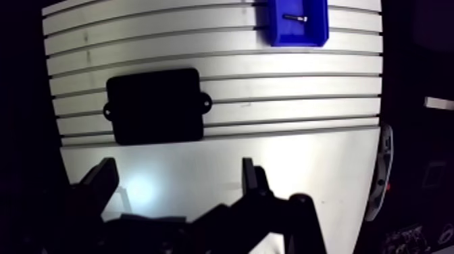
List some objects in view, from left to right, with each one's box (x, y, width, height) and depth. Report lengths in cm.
blue plastic bin: [268, 0, 61, 47], 46.4 cm
metal bolt: [283, 14, 25, 8], 47.4 cm

